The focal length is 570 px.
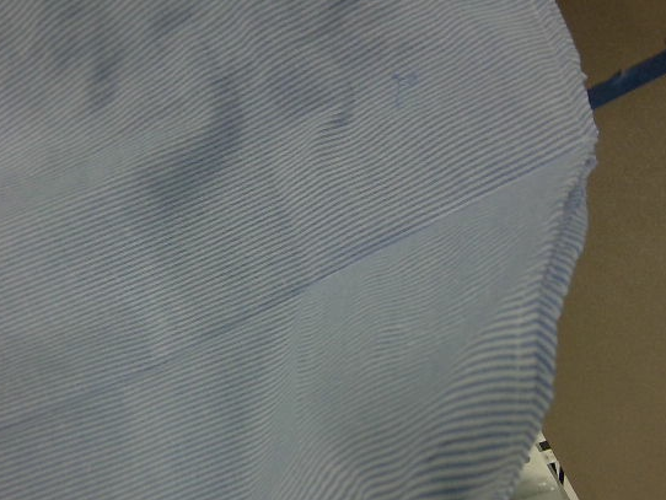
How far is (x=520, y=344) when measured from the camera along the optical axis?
0.521 feet

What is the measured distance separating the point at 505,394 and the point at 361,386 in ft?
0.174

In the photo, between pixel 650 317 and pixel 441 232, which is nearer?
pixel 441 232

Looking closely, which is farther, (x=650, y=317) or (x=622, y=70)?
(x=650, y=317)

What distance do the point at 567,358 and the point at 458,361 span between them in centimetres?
18.3

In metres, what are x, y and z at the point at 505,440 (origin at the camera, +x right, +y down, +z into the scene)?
(0.047, 0.052, 0.152)

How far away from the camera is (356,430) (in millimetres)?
178

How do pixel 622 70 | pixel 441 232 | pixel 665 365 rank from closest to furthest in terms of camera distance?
pixel 441 232 < pixel 622 70 < pixel 665 365

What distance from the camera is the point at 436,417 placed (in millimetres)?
156

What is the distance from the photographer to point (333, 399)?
195 millimetres

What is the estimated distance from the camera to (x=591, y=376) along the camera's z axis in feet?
1.052

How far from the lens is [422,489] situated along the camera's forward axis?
0.151m

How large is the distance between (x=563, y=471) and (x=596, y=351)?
84 mm

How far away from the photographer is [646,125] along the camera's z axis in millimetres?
266

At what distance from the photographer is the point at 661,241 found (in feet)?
0.937

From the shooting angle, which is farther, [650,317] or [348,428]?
[650,317]

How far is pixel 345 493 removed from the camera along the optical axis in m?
0.166

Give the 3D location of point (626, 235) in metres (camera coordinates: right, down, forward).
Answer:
(0.149, -0.008, 0.287)

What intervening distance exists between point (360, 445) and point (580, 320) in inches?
7.38

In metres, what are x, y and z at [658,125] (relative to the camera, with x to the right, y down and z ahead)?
(0.153, -0.058, 0.265)

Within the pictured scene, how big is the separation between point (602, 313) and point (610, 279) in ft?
0.068

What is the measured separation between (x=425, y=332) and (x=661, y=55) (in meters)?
0.176

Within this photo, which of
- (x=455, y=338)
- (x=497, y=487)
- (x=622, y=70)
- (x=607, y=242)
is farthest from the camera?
(x=607, y=242)
